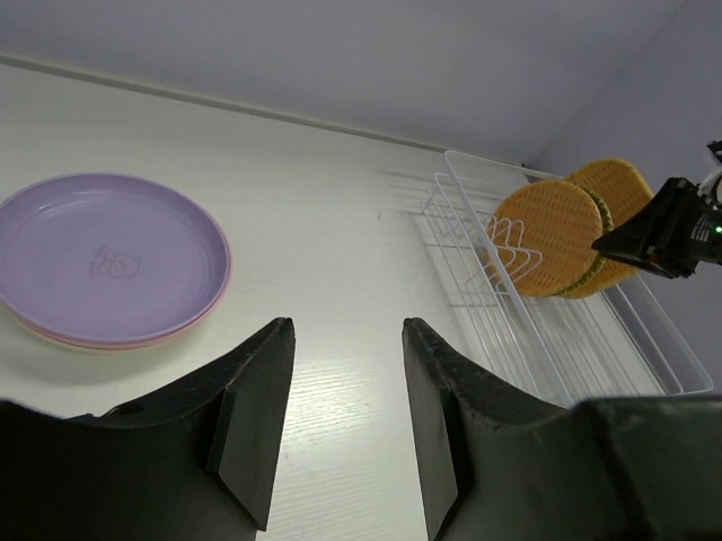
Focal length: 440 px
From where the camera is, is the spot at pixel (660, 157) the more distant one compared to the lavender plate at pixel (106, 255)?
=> yes
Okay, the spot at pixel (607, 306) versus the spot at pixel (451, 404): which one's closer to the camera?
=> The spot at pixel (451, 404).
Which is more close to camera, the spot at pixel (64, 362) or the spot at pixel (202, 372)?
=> Should be the spot at pixel (202, 372).
